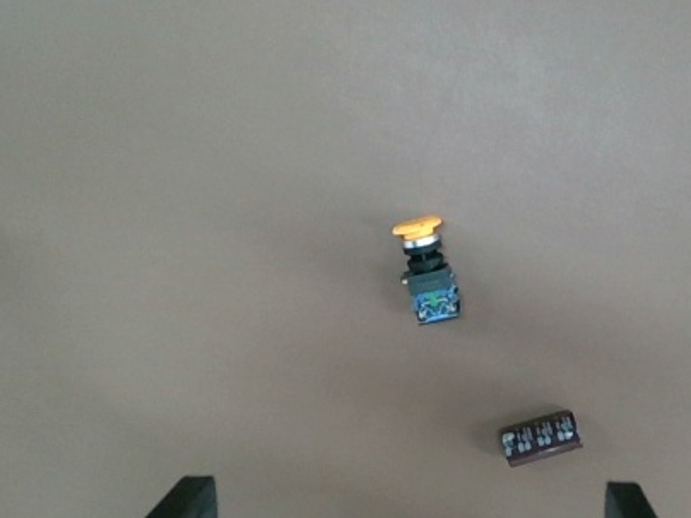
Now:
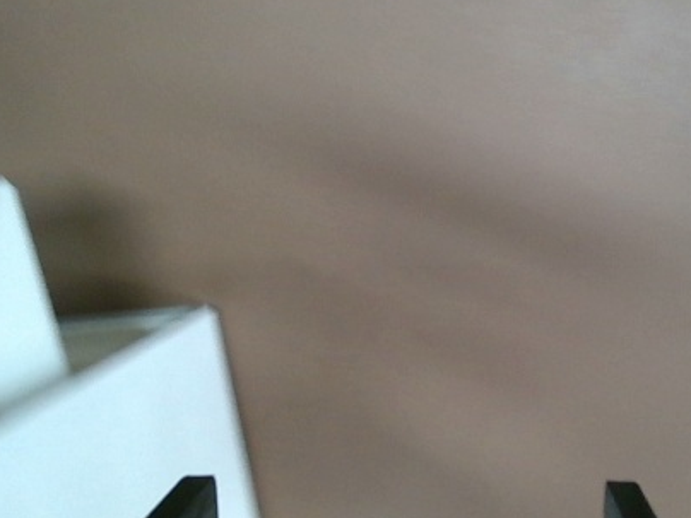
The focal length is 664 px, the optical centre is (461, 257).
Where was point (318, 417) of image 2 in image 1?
[3, 371]
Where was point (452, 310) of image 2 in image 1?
[115, 262]
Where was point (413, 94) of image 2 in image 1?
[69, 73]
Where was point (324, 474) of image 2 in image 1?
[10, 426]
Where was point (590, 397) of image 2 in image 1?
[239, 337]
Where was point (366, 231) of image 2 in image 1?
[37, 194]
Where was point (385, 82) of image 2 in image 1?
[46, 63]
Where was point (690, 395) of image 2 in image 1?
[322, 330]
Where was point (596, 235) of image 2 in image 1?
[229, 190]
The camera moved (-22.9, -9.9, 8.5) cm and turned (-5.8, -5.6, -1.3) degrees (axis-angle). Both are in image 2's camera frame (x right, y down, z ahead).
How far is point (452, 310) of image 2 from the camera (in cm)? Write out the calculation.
In image 1: (115, 262)
Lens distortion: small
Without the rotation = (115, 262) rotated by (5.8, 5.6, 1.3) degrees = (193, 189)
Shift in x = 193 - 452 = -259 px
Pixels from centre = 193 - 461 = -268 px
Depth = (focal length · move right - pixels from centre · move ahead) / shift = (664 · (-22.9) - (-268) · 8.5) / (-259) = (-15205.6 - (-2278)) / (-259) = -12927.6 / (-259) = 49.9 cm
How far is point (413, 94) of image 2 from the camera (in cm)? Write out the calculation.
In image 1: (69, 73)
Lens distortion: small
Without the rotation = (69, 73) rotated by (5.8, 5.6, 1.3) degrees = (146, 2)
Shift in x = 146 - 413 = -267 px
Pixels from centre = 146 - 461 = -315 px
Depth = (focal length · move right - pixels from centre · move ahead) / shift = (664 · (-22.9) - (-315) · 8.5) / (-267) = (-15205.6 - (-2677.5)) / (-267) = -12528.1 / (-267) = 46.9 cm
